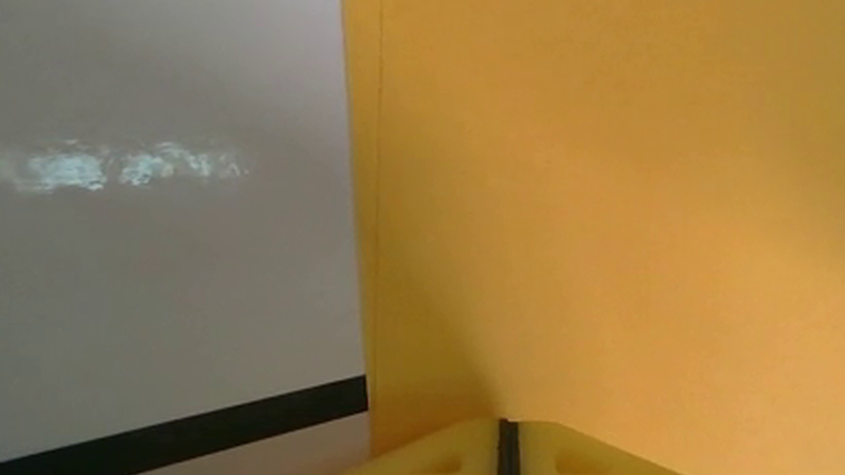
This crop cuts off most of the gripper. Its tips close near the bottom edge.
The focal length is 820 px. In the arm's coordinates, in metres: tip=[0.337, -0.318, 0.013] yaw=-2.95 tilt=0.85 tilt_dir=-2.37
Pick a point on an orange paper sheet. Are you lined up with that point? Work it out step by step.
Orange paper sheet: at (646, 77)
Spot straight below the gripper: (484, 448)
Offset right in the image: about 0.027 m
Offset up in the image: about 0.045 m
Image right, in the arm's axes = (cos(yaw), sin(yaw)) = (cos(-2.95), sin(-2.95)) = (-0.982, -0.190)
Image up, in the arm's axes = (-sin(yaw), cos(yaw)) = (0.190, -0.982)
Move = offset right * image right + offset up * image up = 0.027 * (-0.982, -0.190) + 0.045 * (0.190, -0.982) = (-0.018, -0.049) m
New position = tip + move = (0.337, -0.318) + (-0.018, -0.049) = (0.319, -0.367) m
Distance to move = sqrt((-0.018)^2 + (-0.049)^2) = 0.052 m
Lined up (within 0.02 m)? 0.052 >= 0.02, so no
